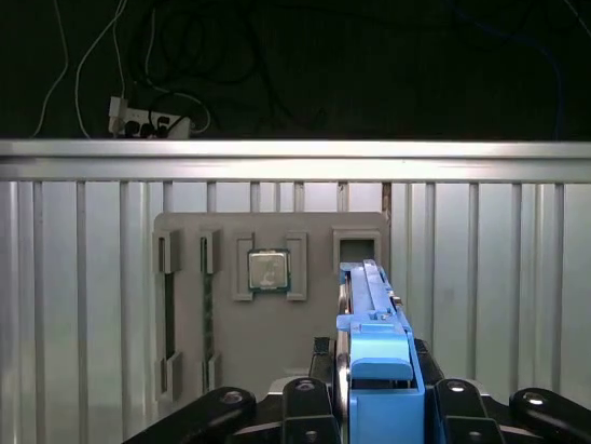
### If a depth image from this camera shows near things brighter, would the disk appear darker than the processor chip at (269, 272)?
no

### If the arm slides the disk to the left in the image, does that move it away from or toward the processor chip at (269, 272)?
toward

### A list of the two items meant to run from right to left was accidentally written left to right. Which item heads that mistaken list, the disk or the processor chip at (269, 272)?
the processor chip

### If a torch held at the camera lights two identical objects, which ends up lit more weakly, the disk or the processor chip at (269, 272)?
the processor chip

